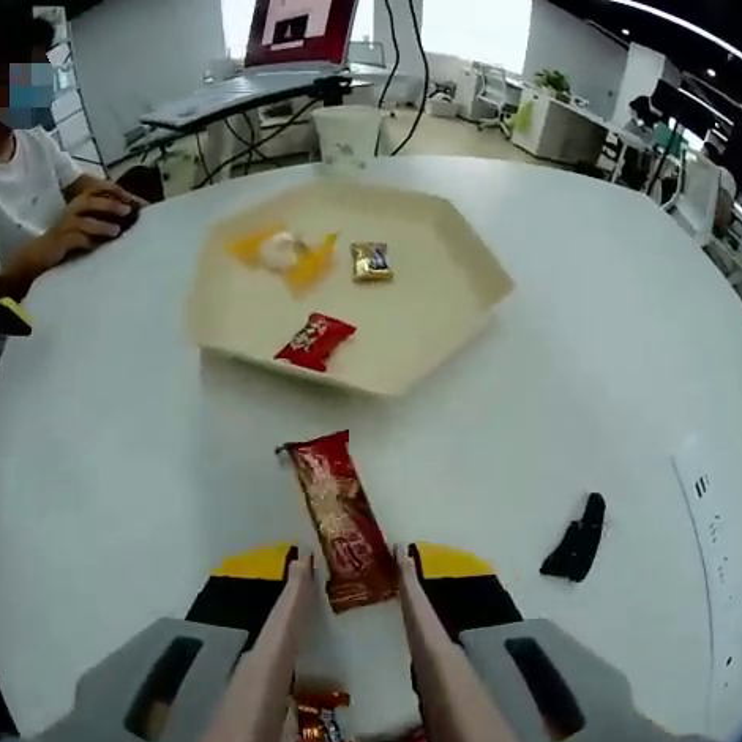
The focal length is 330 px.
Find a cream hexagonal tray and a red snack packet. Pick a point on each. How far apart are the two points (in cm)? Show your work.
Cream hexagonal tray: pixel (409, 319), depth ≈ 20.5 cm
Red snack packet: pixel (360, 561), depth ≈ 12.9 cm
Gap across the image ≈ 12.2 cm
Depth gap = 20.5 - 12.9 = 7.6 cm
Distance = √(gap across the image² + depth gap²) = √(12.2² + 7.6²) = 14.4 cm
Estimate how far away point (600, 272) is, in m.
0.255
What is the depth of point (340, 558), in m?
0.130
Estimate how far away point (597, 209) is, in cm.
34.1
